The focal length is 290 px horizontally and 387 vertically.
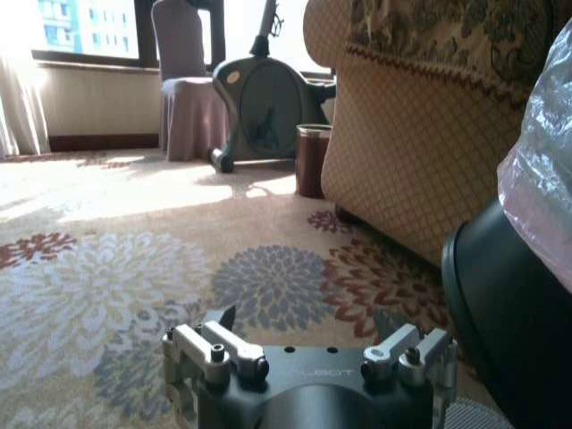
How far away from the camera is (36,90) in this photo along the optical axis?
6.573 ft

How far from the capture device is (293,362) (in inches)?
5.02

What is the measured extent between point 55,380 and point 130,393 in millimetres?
143

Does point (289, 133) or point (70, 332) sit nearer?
point (70, 332)

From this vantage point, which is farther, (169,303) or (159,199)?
(159,199)

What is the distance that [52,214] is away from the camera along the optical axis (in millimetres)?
1137

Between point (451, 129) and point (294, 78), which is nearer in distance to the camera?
point (451, 129)

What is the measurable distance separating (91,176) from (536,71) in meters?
1.896

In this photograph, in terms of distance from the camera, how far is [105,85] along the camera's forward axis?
2.224 m

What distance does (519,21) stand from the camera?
0.440 m

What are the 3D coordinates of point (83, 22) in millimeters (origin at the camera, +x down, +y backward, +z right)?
(-1104, -2180, -1562)

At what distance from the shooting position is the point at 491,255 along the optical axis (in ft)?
0.631

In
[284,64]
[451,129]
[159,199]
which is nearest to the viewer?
[451,129]

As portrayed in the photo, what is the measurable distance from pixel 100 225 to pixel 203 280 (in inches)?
21.65

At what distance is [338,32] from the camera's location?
0.925 meters

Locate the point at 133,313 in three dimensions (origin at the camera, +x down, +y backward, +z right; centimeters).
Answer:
(16.6, -67.1, -36.4)

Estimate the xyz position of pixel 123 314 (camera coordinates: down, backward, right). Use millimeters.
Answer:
(167, -666, -384)

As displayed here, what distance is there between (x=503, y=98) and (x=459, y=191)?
0.282 meters

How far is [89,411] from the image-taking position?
46.8 centimetres

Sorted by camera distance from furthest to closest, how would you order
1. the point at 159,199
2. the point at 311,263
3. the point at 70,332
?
the point at 159,199 > the point at 311,263 > the point at 70,332

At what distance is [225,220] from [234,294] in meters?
0.444

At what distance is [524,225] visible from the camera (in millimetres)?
165

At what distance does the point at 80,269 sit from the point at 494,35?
3.423 feet
